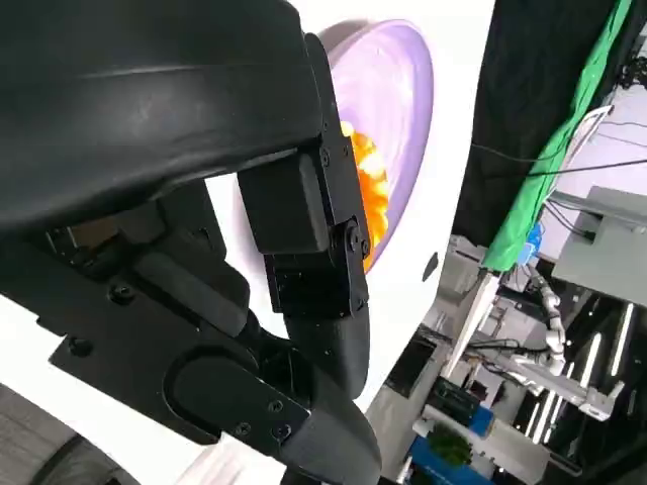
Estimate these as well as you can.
### I'm trying to tell which is farther from the camera, pixel (237, 238) or pixel (266, 301).
Pixel (266, 301).

### Distance between pixel (237, 238) and pixel (266, 301) please
Approx. 7.3 cm.

